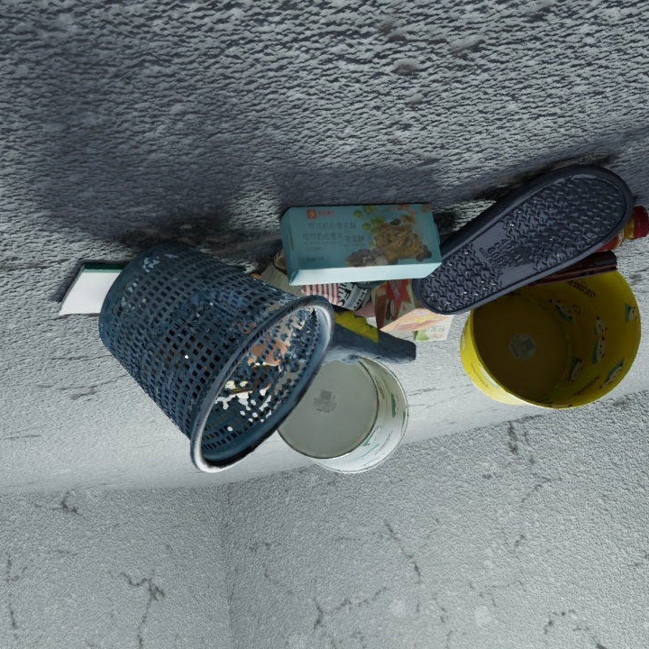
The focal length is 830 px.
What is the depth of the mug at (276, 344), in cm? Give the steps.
Opposite edges: (277, 255), (278, 363)
Real size ≈ 13.8 cm
Size in the image = √((278 − 277)² + (363 − 255)²) = 108 px
Depth = focal length × real size ÷ size in the image = 830 × 13.8 ÷ 108 = 106.1 cm
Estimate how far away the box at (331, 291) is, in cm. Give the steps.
Opposite edges: (270, 266), (372, 302)
Real size ≈ 13.5 cm
Size in the image = √((372 − 270)² + (302 − 266)²) = 108 px
Depth = focal length × real size ÷ size in the image = 830 × 13.5 ÷ 108 = 103.8 cm
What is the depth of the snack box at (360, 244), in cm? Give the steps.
Opposite edges: (282, 246), (439, 239)
Real size ≈ 17.6 cm
Size in the image = √((439 − 282)² + (246 − 239)²) = 157 px
Depth = focal length × real size ÷ size in the image = 830 × 17.6 ÷ 157 = 93.0 cm
